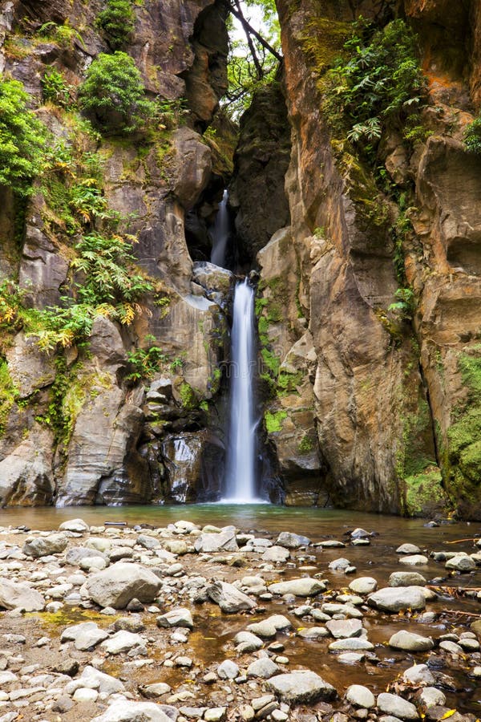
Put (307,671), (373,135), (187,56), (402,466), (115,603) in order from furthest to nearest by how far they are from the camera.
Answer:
(187,56), (373,135), (402,466), (115,603), (307,671)

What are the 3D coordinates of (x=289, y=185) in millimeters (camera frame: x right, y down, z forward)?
(1695, -6121, 16062)

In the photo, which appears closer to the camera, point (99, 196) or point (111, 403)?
point (111, 403)

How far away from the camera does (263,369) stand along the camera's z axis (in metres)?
15.8

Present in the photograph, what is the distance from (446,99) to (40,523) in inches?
456

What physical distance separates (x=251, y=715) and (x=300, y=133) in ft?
49.9

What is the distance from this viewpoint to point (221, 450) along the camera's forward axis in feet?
48.0

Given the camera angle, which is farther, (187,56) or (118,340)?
(187,56)

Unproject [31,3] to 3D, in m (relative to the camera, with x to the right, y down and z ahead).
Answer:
(-7.50, -12.82, 16.50)

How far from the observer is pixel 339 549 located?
569 centimetres

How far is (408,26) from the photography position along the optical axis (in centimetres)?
1089

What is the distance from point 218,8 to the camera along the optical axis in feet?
71.9

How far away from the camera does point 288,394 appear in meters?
13.5

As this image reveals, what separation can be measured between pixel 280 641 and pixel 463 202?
8693 millimetres

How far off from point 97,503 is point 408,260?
9.54 m

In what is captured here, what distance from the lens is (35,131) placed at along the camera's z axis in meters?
14.2

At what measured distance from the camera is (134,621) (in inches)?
121

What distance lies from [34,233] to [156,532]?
33.7 feet

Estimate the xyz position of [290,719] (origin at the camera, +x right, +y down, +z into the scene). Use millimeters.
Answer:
(229, 1640, 2102)

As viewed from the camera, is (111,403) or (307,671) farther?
(111,403)

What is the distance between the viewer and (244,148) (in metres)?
20.6

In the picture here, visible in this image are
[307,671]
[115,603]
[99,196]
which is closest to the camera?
[307,671]

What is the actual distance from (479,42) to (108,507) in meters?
12.8
